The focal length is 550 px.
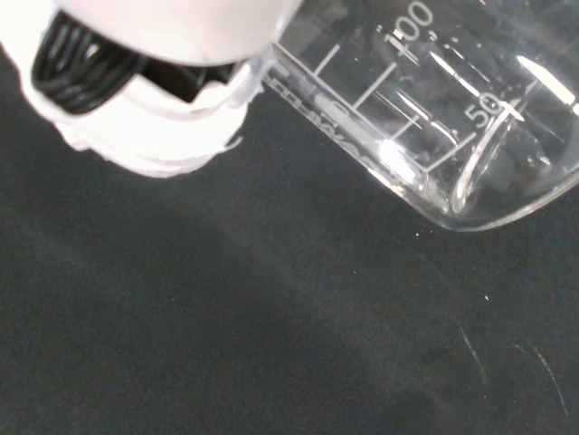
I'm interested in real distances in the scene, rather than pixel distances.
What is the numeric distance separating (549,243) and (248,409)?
0.162 meters

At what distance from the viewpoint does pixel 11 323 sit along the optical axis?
20.0 cm

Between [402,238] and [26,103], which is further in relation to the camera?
[402,238]

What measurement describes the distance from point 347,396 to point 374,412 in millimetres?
13

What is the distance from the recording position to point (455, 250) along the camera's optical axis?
253 millimetres

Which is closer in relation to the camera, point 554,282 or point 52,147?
point 52,147

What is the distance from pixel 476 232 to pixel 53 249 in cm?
18.2

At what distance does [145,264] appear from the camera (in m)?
0.217

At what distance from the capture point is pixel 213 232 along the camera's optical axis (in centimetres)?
22.7

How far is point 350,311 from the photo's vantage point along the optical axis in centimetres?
23.3

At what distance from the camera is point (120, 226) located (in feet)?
0.718

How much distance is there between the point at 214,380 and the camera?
8.36 inches

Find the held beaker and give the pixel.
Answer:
[425,109]

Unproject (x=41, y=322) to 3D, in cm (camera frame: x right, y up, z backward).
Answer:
(-9.1, -3.8, -20.3)

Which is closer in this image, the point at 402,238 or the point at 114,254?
the point at 114,254

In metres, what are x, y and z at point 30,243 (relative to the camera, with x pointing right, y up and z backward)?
(-0.098, -0.009, -0.209)

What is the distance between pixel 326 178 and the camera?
0.811 ft

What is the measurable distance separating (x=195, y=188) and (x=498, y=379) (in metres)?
0.154
